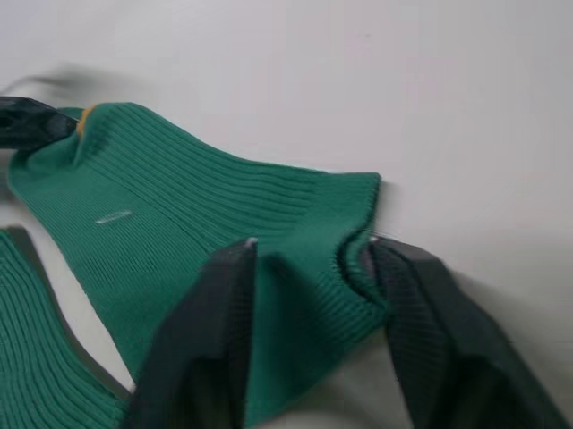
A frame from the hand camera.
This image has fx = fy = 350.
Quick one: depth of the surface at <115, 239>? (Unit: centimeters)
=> Approximately 13.6cm.
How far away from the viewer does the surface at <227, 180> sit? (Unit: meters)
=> Approximately 0.131m.
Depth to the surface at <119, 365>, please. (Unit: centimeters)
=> Approximately 11.2cm.
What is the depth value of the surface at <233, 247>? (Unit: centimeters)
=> Approximately 8.1cm.
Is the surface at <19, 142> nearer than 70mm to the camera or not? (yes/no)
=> No.
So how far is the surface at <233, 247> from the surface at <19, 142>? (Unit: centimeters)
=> Approximately 15.8cm.
